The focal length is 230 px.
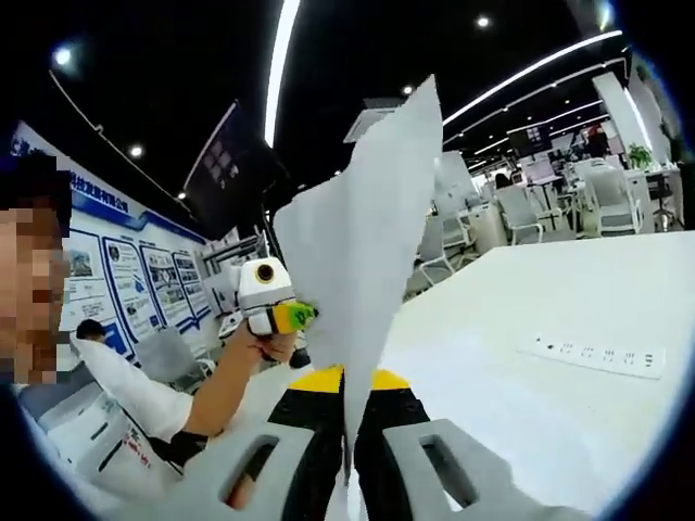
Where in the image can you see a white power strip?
(601, 355)

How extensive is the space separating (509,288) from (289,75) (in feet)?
8.875

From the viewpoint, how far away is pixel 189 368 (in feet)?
4.385

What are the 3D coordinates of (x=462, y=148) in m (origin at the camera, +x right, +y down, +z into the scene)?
(3.004, -3.031, 4.927)

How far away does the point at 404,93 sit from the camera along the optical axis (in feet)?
8.275

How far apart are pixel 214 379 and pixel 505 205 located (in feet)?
7.086

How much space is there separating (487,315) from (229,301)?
440.2 centimetres

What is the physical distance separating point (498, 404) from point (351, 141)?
12.329ft

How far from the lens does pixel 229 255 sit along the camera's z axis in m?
4.485

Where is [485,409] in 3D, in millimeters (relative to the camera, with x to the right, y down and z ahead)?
(177, 188, 208)

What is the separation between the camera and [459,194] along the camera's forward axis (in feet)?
15.930

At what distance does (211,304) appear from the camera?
3.847 m

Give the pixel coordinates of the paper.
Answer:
(369,239)

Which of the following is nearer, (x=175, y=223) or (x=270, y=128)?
(x=270, y=128)

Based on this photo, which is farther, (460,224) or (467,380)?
(460,224)

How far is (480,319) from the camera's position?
0.426 m

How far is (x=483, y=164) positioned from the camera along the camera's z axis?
4628mm

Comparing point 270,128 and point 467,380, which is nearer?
point 467,380

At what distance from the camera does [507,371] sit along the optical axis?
24.9 centimetres
